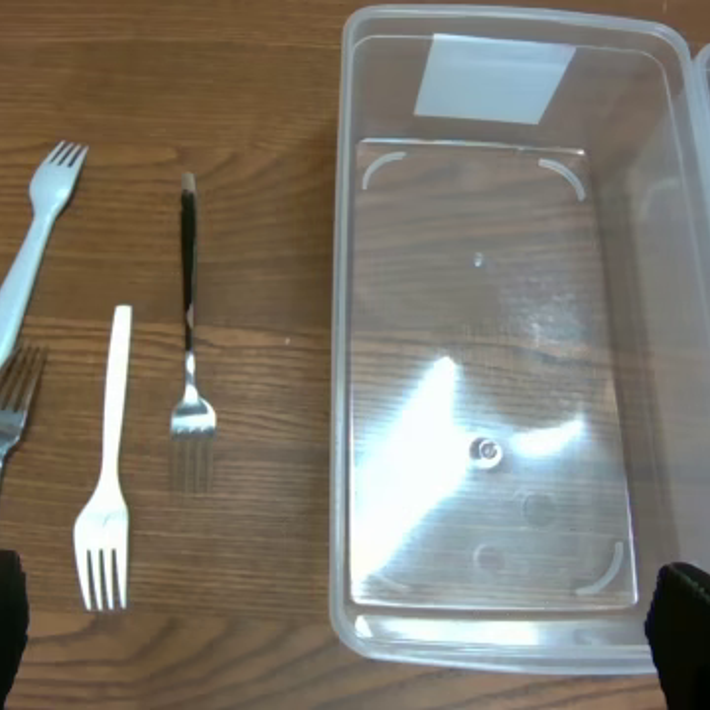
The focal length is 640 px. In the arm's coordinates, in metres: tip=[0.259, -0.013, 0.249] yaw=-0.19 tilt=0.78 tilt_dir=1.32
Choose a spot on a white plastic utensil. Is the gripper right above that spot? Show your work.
White plastic utensil: at (56, 174)
Going straight down, the gripper lands at: (307, 575)
Error right in the picture ≈ -0.162 m
Error up in the picture ≈ 0.234 m
Picture right, in the arm's axes = (cos(yaw), sin(yaw)) = (cos(-0.19), sin(-0.19)) = (0.982, -0.189)
Picture up, in the arm's axes = (-sin(yaw), cos(yaw)) = (0.189, 0.982)
Move = error right * picture right + error up * picture up = -0.162 * (0.982, -0.189) + 0.234 * (0.189, 0.982) = (-0.115, 0.260) m
Target = tip + move = (0.259, -0.013) + (-0.115, 0.260) = (0.144, 0.247) m
Length of the move = sqrt((-0.115)^2 + 0.260^2) = 0.284 m
Lined up (within 0.02 m)? 0.284 >= 0.02, so no
